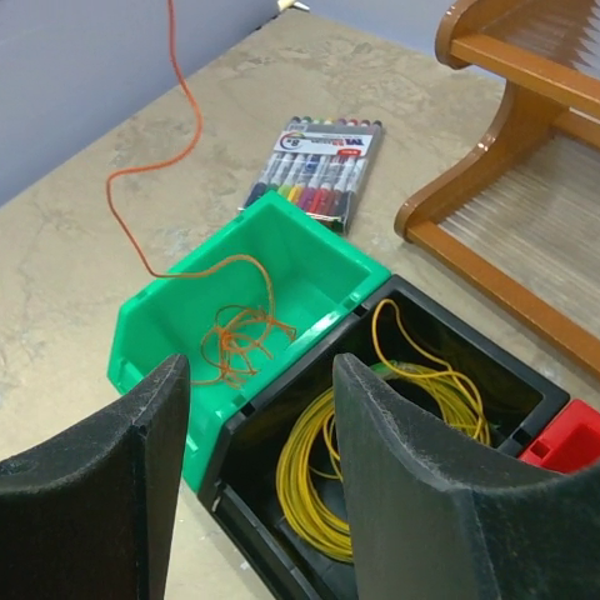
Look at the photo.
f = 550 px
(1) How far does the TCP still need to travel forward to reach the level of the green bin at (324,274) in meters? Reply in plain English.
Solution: 0.192 metres along the approach axis.
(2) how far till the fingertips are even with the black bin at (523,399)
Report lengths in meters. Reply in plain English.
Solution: I'd say 0.061 metres.
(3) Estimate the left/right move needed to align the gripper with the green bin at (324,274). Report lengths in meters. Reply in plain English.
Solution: 0.045 metres to the right or so.
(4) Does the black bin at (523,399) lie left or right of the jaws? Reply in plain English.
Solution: Going by the photo, right.
